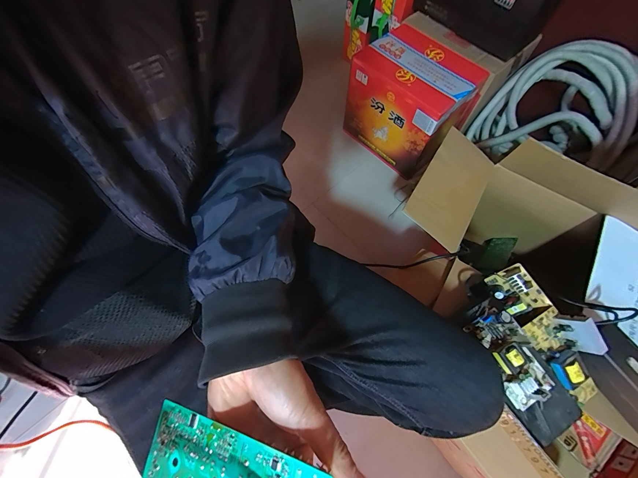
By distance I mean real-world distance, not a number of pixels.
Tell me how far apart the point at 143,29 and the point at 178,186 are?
0.105 meters

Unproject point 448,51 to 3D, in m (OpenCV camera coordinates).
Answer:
(0.372, -0.540, 0.813)

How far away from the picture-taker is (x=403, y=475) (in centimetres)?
64.6

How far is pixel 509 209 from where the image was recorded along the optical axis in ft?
2.483

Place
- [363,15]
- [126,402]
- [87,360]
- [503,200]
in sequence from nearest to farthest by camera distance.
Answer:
[87,360] < [126,402] < [503,200] < [363,15]

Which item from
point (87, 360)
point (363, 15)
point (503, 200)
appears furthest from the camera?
point (363, 15)

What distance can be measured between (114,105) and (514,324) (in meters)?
0.514

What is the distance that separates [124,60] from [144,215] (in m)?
0.107

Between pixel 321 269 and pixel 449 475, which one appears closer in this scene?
pixel 321 269

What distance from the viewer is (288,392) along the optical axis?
21.0cm

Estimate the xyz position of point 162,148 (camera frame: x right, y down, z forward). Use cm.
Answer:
(-10.8, -6.2, 19.5)

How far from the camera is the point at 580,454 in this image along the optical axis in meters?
0.425

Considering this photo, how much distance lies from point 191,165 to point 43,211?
9.4 cm

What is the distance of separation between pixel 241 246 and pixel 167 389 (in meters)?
0.229

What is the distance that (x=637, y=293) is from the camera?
0.548m

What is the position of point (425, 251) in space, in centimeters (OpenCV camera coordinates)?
(24.0, 2.9, 63.6)

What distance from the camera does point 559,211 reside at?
671mm

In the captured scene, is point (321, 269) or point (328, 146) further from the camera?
point (328, 146)

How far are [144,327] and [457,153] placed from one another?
65.6 centimetres

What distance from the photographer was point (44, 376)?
31.6 centimetres

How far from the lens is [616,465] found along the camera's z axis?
0.490m

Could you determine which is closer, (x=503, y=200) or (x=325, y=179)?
(x=503, y=200)

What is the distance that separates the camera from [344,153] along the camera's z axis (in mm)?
1035
